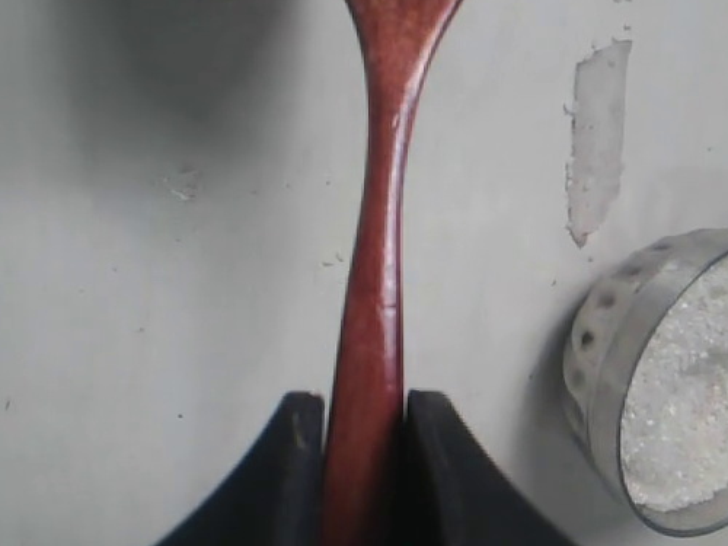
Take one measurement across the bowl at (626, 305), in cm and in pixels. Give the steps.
Actual size ≈ 13.5 cm
Edges: (701, 230), (701, 533)
Apparent size = 533 − 230 = 303 px
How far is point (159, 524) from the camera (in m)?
0.272
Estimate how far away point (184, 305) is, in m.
0.255
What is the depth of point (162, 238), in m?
0.246
